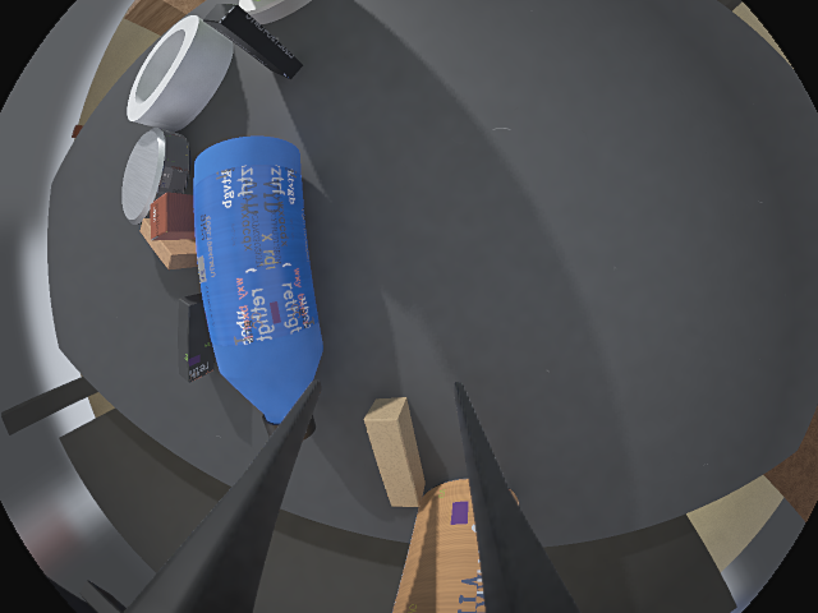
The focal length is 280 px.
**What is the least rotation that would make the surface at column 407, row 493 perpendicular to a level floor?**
89 degrees

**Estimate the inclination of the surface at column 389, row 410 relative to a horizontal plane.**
90 degrees

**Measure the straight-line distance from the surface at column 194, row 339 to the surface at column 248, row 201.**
5 inches

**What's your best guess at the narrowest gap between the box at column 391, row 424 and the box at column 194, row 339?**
5 inches

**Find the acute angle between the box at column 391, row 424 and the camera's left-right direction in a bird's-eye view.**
80 degrees

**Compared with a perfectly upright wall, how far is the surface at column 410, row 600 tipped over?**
0 degrees

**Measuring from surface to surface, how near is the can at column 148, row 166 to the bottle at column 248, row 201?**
3 inches

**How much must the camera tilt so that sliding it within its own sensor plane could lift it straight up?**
75 degrees

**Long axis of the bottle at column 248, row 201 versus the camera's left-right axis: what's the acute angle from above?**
83 degrees

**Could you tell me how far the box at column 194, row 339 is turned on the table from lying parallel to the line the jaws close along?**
70 degrees

